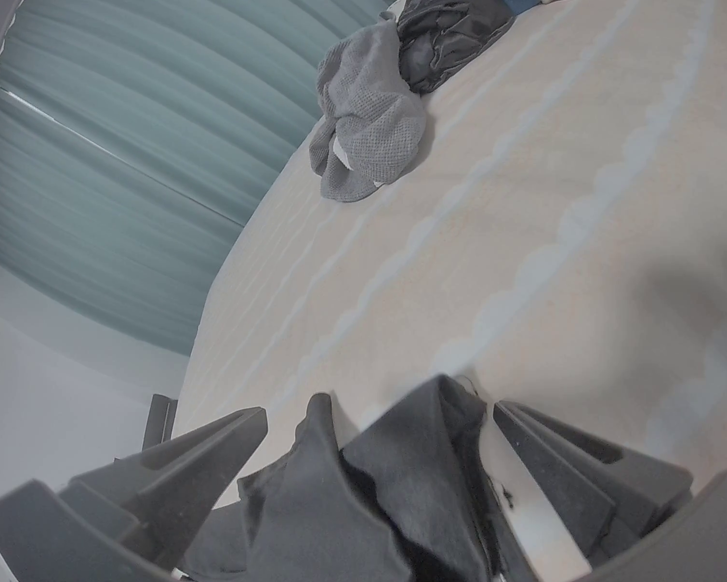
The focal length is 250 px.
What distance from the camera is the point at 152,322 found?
1790mm

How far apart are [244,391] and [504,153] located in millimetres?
358

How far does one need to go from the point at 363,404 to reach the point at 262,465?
14.7 cm

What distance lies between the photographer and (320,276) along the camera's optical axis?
0.811 ft

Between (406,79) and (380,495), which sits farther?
(406,79)

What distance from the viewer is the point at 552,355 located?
0.08 metres

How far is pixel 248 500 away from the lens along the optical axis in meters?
0.15

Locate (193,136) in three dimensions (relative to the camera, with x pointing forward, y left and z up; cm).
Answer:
(105.8, 92.3, 82.4)

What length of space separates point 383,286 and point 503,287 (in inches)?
3.22

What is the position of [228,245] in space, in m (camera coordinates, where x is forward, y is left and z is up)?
(1.550, 0.905, 0.296)

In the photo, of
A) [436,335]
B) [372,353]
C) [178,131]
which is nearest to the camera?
[436,335]

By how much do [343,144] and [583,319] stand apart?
0.755ft

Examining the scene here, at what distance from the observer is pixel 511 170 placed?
121 mm

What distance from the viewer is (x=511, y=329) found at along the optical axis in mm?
94

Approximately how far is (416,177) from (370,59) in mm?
134

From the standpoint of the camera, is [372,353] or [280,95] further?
[280,95]

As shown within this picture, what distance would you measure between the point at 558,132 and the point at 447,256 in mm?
100

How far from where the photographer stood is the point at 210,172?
3.997ft

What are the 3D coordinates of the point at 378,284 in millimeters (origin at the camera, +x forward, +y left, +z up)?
(173, -10, 4)

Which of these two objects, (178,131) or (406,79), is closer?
(406,79)

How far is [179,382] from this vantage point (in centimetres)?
196.4

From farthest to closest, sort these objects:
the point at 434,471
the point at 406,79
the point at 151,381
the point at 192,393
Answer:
the point at 151,381, the point at 192,393, the point at 406,79, the point at 434,471

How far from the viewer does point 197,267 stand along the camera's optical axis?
62.64 inches
